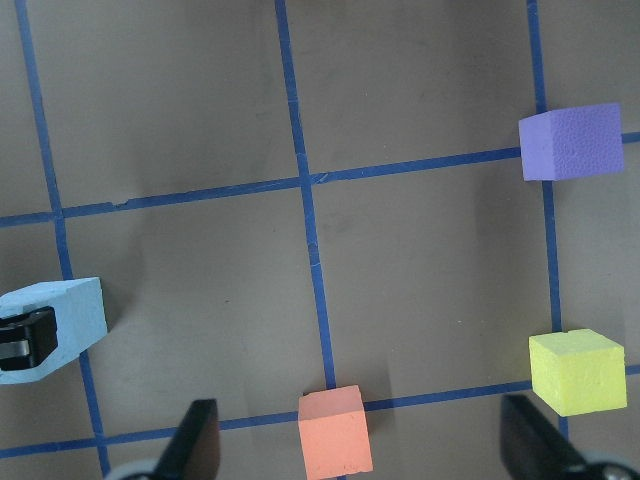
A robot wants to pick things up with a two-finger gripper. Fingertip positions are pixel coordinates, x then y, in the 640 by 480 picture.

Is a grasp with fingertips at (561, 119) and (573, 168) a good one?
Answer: No

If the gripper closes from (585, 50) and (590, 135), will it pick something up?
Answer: No

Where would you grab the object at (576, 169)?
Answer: [[564, 102], [571, 185]]

